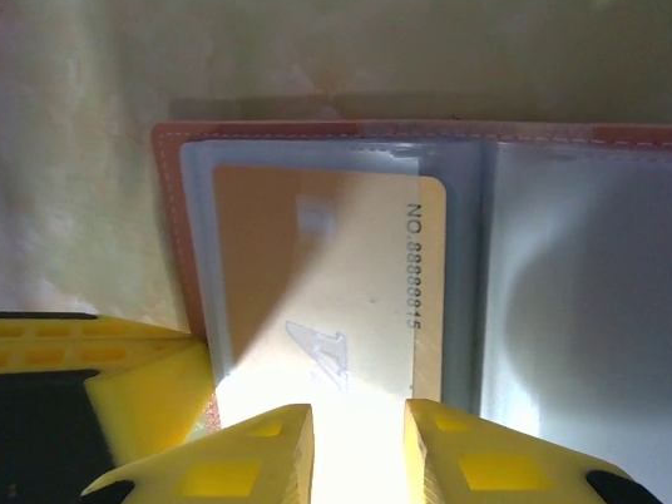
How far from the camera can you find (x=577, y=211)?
8.0cm

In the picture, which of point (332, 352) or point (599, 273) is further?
point (332, 352)

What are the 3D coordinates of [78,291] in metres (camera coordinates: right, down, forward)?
(-0.093, 0.014, 0.179)

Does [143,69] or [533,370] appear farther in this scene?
[143,69]

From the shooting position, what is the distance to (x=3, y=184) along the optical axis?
7.21 inches

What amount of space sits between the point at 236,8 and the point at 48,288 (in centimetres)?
13.8

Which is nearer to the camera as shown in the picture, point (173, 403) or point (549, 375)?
point (549, 375)

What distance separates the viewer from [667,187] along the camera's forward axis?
7.4cm

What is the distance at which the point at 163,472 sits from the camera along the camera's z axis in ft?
0.22

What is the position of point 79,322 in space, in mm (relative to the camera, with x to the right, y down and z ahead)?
(-73, 20, 140)

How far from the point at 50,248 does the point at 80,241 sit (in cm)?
2.0

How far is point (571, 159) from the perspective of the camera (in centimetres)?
7.8

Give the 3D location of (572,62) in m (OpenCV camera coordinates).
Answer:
(0.039, -0.032, 0.079)

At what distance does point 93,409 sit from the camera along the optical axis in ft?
0.35

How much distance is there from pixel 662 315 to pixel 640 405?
0.02 meters

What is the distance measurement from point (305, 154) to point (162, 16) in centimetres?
5.9

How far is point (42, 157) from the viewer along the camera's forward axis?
165 mm

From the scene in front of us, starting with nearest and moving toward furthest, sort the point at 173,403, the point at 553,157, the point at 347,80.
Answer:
the point at 553,157 < the point at 347,80 < the point at 173,403

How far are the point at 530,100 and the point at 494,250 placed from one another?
0.03 metres

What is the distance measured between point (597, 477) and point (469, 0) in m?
0.08

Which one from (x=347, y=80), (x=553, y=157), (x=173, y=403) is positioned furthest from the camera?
(x=173, y=403)

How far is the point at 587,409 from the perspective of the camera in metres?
0.09

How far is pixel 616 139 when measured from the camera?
0.08 metres
